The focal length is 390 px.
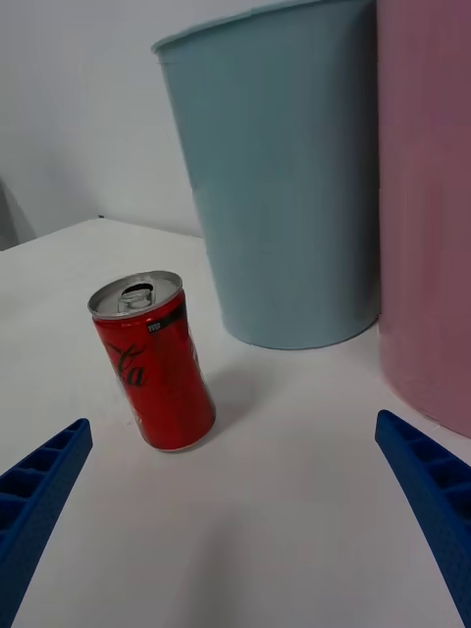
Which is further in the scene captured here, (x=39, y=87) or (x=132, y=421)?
(x=39, y=87)

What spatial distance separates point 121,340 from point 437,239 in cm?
16.0

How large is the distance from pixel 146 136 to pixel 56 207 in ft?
1.833

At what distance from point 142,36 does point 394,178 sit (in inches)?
18.29

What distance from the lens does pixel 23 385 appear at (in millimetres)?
336

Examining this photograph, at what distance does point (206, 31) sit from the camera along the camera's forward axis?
202mm

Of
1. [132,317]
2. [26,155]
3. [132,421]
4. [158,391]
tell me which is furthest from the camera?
[26,155]

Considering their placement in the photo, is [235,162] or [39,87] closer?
[235,162]

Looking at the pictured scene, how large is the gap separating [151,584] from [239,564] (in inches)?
1.65

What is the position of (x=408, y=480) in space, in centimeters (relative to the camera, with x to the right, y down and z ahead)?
(5.4, 5.0, 11.7)

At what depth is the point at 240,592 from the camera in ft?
0.548

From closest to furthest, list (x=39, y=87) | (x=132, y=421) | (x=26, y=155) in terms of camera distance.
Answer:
(x=132, y=421) → (x=39, y=87) → (x=26, y=155)

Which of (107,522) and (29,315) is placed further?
(29,315)

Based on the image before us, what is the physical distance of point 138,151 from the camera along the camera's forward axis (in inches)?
24.38

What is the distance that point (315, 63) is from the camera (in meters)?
0.204

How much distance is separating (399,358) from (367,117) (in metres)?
0.146

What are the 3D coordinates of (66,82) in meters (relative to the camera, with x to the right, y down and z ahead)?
(-0.297, -0.421, 0.684)

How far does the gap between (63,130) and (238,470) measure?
31.99 inches

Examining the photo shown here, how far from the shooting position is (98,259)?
0.591m

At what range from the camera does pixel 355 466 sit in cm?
21.0

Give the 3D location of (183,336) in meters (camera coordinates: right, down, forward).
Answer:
(-0.026, 0.010, 0.213)

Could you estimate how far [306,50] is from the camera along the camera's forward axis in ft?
0.656

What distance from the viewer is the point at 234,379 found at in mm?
292
